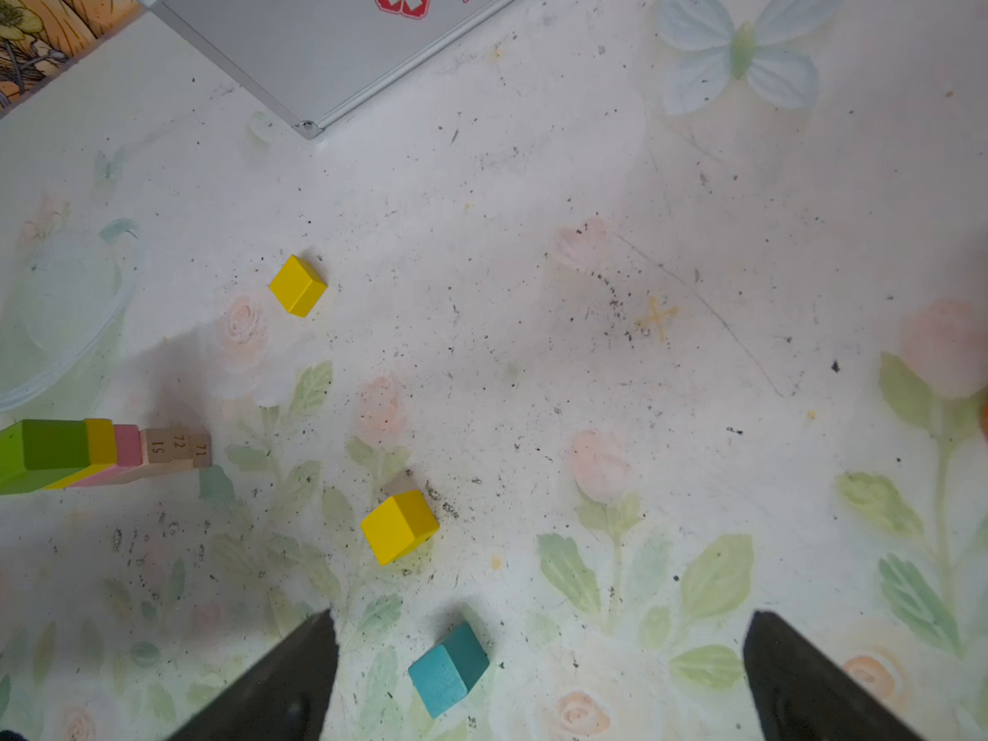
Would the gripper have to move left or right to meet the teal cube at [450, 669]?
Left, that's it.
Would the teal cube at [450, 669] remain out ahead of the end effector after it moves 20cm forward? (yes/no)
no
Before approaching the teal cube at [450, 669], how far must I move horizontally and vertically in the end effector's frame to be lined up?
It's 5.0cm to the left and 15.1cm down.
